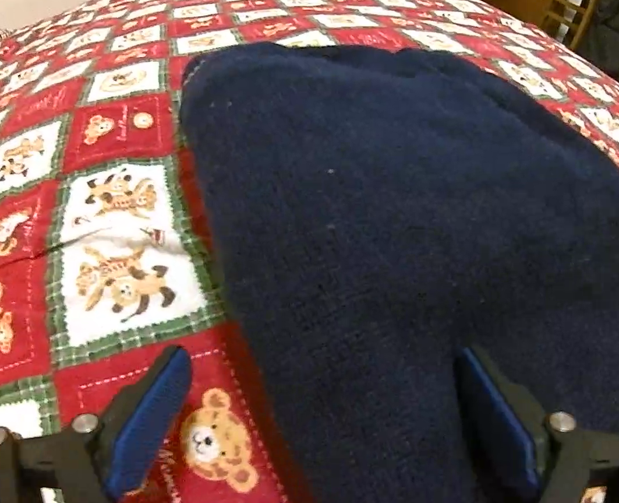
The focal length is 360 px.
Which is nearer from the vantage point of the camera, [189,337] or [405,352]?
[405,352]

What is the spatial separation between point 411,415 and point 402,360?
0.016 meters

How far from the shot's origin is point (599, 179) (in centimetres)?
13.8

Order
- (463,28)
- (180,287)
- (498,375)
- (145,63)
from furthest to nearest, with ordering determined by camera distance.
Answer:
1. (463,28)
2. (145,63)
3. (180,287)
4. (498,375)

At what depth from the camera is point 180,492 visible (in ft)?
0.345

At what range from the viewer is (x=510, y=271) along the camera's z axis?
0.360ft

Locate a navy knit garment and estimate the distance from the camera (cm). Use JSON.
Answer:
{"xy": [419, 227], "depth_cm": 11.4}

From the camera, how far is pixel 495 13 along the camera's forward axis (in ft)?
2.058

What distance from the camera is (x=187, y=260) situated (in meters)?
0.178

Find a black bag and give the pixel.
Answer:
[617, 28]

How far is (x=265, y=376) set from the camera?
0.104m

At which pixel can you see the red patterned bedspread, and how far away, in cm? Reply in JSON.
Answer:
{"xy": [17, 227], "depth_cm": 18.2}

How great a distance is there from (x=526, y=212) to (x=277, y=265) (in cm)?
10.0

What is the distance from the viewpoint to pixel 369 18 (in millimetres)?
443

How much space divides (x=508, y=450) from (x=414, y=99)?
16.1 centimetres

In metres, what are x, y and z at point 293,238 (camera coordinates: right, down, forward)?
(-0.005, -0.004, 0.112)

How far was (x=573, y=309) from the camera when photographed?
0.106 m

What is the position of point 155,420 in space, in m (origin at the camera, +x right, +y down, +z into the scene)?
(-0.042, 0.046, 0.083)

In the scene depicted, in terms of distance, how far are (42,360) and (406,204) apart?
0.176 meters

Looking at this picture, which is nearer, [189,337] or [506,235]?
[506,235]
